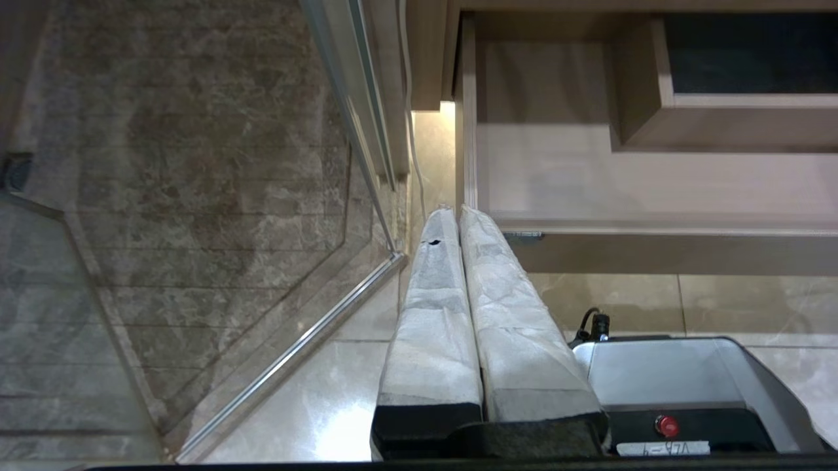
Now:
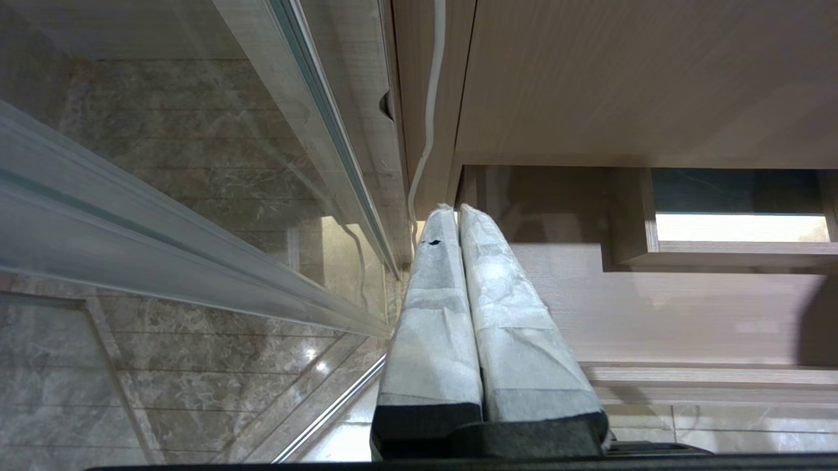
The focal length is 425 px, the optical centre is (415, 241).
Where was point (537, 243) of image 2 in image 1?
[537, 125]
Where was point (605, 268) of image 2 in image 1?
[614, 148]
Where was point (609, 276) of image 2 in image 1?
[618, 157]
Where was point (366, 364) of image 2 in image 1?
[359, 276]
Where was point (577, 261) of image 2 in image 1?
[583, 142]
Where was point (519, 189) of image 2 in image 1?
[517, 72]
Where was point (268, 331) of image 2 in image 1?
[256, 245]
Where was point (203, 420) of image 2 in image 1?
[186, 337]
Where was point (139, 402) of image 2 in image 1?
[118, 319]
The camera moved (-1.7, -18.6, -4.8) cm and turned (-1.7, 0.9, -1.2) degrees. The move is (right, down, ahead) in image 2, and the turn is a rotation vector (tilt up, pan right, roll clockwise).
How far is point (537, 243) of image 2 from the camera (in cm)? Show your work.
Same point in image 1: (537, 125)
Lens distortion: small
With the camera's turn undone = (537, 125) rotated by (1.7, -0.9, 1.2) degrees = (533, 114)
Shift in y = 114 - 243 = -129 px
Pixels from centre = 114 - 241 = -127 px
Depth = (focal length · move down - pixels from centre · move ahead) / shift = (425 · (-18.6) - (-127) · (-4.8)) / (-129) = (-7905 - 609.6) / (-129) = -8514.6 / (-129) = 66.0 cm
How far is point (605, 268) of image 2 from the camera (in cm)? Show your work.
Same point in image 1: (614, 148)
Lens distortion: small
With the camera's turn undone = (614, 148) rotated by (1.7, -0.9, 1.2) degrees = (609, 140)
Shift in y = 140 - 268 = -128 px
Pixels from centre = 140 - 241 = -101 px
Depth = (focal length · move down - pixels from centre · move ahead) / shift = (425 · (-18.6) - (-101) · (-4.8)) / (-128) = (-7905 - 484.8) / (-128) = -8389.8 / (-128) = 65.5 cm
